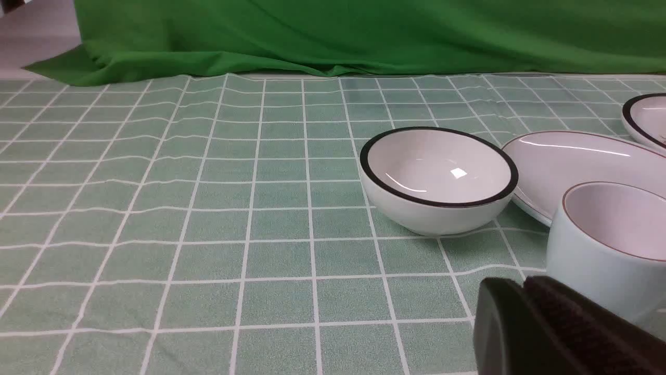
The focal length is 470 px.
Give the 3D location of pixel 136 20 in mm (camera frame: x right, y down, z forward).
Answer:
(-242, -211, 577)

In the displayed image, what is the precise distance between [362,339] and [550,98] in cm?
43.8

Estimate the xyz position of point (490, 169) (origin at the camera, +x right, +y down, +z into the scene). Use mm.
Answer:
(117, -18, 355)

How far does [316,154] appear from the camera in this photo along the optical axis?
452mm

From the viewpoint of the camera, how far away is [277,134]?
48.4 cm

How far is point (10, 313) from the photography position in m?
0.29

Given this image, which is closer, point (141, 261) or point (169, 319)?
point (169, 319)

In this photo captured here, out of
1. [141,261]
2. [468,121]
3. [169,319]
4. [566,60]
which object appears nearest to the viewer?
[169,319]

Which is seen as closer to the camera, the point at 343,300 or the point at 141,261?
the point at 343,300

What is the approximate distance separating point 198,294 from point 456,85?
0.44 meters

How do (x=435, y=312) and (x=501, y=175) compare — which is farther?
(x=501, y=175)

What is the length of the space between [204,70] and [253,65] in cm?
6.2

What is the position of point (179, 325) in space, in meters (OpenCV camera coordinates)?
(-0.092, 0.079, 0.281)

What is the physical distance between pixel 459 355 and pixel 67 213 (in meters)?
0.30

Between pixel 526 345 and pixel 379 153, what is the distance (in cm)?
28.2

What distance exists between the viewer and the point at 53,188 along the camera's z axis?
39.3 cm

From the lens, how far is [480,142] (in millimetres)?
372

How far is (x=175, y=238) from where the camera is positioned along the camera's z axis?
1.134 ft

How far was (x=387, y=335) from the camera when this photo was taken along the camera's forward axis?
0.28 m

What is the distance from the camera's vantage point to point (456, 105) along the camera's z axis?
0.55m

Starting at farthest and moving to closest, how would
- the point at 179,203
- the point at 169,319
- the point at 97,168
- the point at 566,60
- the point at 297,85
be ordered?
the point at 566,60 → the point at 297,85 → the point at 97,168 → the point at 179,203 → the point at 169,319

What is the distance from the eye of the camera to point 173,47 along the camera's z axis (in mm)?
601

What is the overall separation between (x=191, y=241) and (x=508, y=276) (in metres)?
0.23
